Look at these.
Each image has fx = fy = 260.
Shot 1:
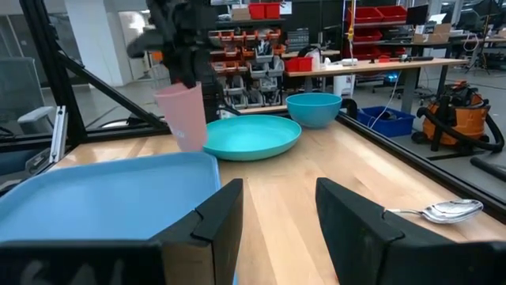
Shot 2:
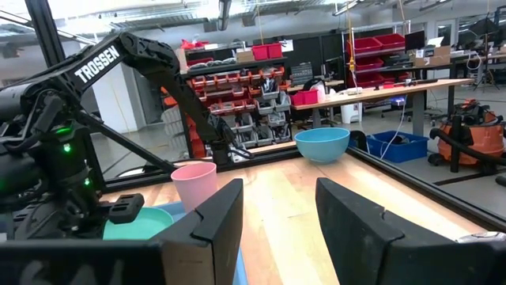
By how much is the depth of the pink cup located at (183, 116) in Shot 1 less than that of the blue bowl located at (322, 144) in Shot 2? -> 22.3 cm
